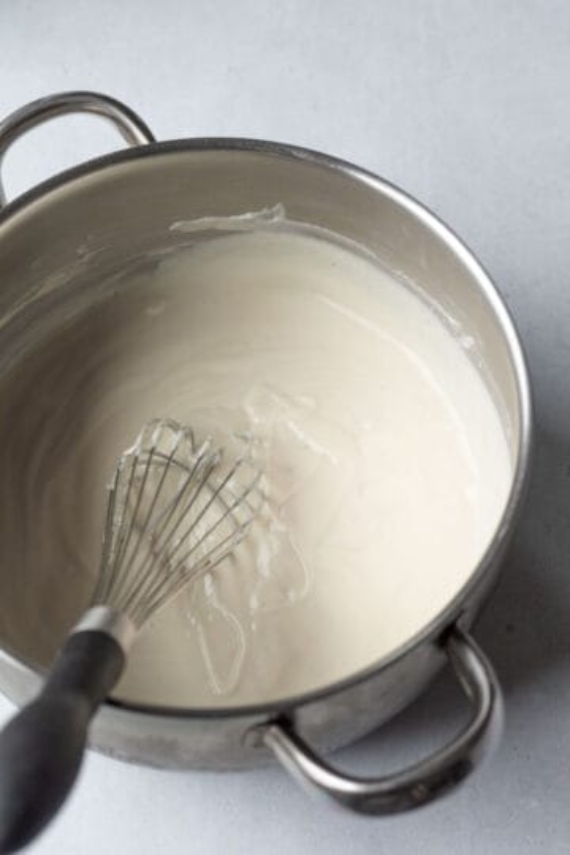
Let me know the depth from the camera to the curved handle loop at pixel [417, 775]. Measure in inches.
I'd say 28.1 inches.
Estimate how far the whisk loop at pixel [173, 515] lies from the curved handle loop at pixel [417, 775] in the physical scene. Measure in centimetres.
That's roughly 23.8 centimetres.
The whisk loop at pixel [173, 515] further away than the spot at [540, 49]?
No.
